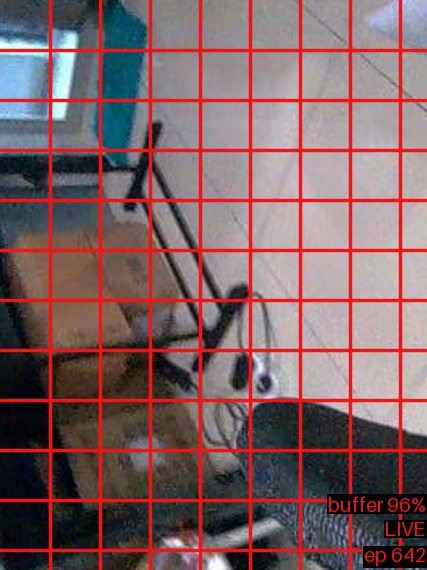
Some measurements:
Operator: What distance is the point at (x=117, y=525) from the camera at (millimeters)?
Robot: about 1452 mm
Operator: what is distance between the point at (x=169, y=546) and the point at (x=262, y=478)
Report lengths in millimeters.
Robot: about 1477 mm
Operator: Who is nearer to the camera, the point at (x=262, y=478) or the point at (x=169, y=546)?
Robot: the point at (x=262, y=478)
